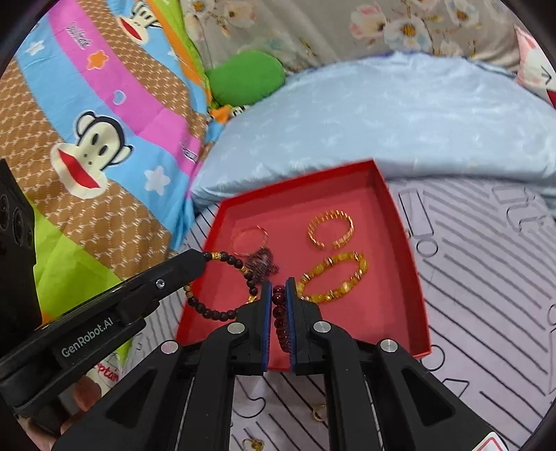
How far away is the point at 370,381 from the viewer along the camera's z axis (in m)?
0.062

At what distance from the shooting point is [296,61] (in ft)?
2.496

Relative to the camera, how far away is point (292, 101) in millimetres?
581

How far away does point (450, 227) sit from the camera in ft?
0.634

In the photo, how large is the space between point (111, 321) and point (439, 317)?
0.236 metres

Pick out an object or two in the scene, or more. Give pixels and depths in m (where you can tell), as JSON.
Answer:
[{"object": "dark bead bracelet", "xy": [222, 277]}, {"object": "red tray", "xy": [410, 277], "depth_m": 0.160}, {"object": "maroon bead bracelet", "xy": [279, 312]}]

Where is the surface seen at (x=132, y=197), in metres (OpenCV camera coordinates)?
(-0.279, -0.069, 0.337)

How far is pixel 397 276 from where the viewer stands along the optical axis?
0.634 feet

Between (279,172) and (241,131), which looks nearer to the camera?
(279,172)

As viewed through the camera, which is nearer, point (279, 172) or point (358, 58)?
point (279, 172)

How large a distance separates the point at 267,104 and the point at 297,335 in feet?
2.582

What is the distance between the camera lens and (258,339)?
0.074m

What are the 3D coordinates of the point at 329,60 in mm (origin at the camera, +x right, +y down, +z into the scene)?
(229, -788, 722)

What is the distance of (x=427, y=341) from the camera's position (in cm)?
10.8

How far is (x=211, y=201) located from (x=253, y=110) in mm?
458

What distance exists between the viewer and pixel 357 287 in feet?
0.681

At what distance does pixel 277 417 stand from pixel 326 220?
9.57 inches

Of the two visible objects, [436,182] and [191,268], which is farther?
[436,182]
